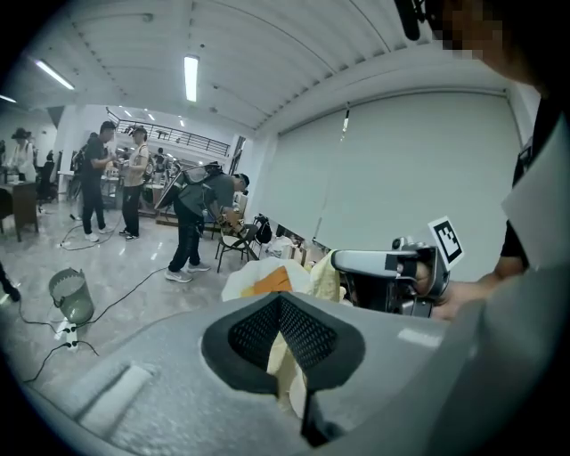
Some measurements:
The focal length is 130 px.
<question>Looking at this photo, what's the depth of the cloth @ (326, 278)? (Unit: meters) Digits only.</question>
<answer>0.16</answer>
<question>Where along the depth axis is the spot at (315, 153), counting from the camera? (Unit: meters) Digits only.</question>
<answer>1.70</answer>
<question>What is the direct line distance between the cloth @ (326, 278) and the spot at (338, 127)? (Unit: meters) Digits only.</question>
<answer>1.92</answer>
